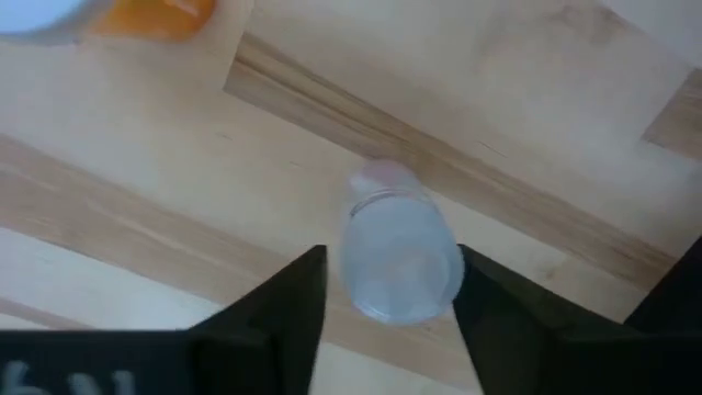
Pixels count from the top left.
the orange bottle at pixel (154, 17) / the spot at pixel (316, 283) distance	83 mm
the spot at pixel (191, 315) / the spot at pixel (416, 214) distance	129 mm
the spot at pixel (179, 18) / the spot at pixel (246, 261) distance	99 mm
